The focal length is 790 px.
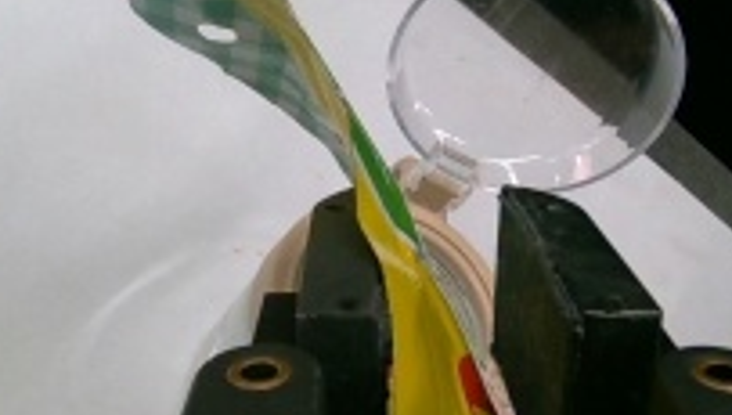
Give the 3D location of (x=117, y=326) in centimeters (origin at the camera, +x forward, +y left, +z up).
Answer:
(28.5, 9.1, -4.4)

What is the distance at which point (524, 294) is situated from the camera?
0.094 meters

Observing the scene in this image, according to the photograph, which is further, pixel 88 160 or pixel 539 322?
pixel 88 160

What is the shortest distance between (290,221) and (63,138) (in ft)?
0.320

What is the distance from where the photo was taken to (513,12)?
0.714ft

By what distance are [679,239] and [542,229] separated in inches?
14.85

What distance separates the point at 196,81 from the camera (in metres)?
0.351

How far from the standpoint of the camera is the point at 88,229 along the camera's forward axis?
298 mm

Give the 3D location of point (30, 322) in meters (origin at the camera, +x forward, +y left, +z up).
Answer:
(0.273, 0.118, -0.041)

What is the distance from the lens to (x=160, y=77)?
1.131 feet

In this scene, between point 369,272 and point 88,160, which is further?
point 88,160

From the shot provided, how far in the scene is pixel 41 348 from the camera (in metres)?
0.270

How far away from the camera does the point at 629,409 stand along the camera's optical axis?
8.0cm

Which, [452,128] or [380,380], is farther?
[452,128]

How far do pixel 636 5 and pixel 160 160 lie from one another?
0.199 m

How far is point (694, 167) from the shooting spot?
4.783 feet

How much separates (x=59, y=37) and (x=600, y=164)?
23.0cm

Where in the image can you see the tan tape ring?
(286, 258)
